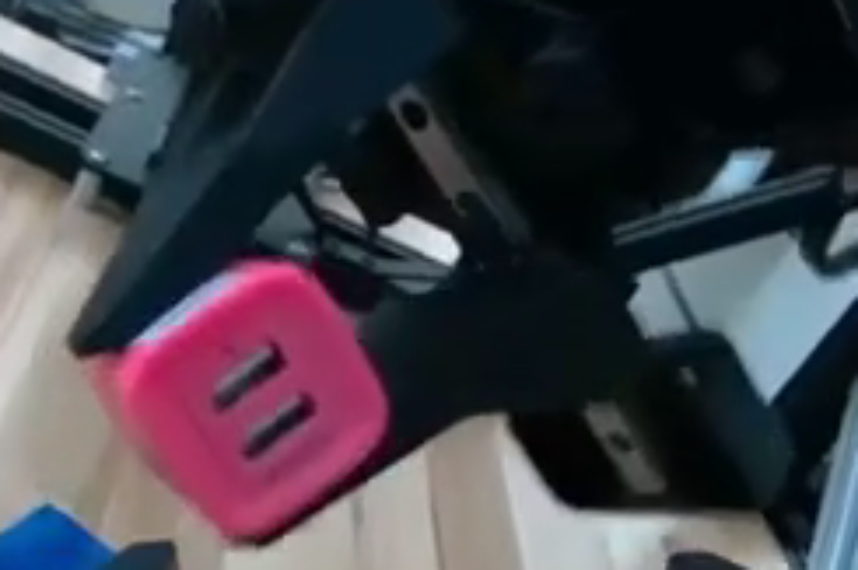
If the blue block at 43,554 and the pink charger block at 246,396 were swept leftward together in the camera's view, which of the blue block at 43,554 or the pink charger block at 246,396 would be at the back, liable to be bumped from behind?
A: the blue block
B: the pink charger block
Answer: B: the pink charger block
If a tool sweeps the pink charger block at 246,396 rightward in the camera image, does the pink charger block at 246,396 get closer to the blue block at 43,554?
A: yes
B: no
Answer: B: no
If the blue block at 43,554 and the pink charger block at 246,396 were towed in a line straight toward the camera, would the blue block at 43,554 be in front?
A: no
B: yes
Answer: A: no
